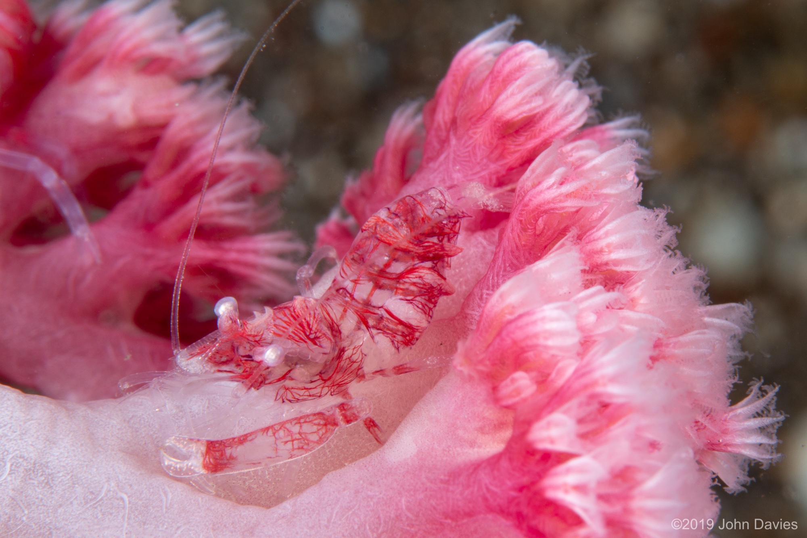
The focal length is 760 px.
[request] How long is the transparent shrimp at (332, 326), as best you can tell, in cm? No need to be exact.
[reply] That's around 2 cm.
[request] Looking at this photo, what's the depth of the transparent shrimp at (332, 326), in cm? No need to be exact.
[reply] The transparent shrimp at (332, 326) sits about 3 cm away.
